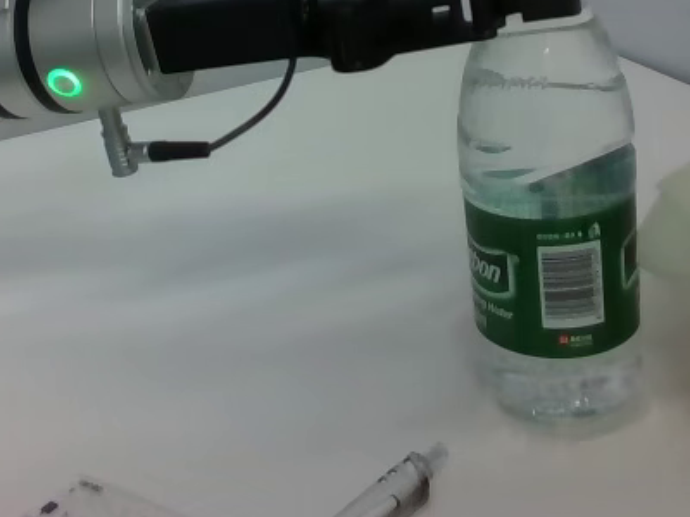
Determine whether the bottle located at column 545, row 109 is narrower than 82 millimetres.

yes

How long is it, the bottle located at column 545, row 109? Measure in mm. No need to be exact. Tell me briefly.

Estimated 143 millimetres.

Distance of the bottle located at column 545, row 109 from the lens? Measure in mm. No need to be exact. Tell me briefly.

Estimated at 336 millimetres.

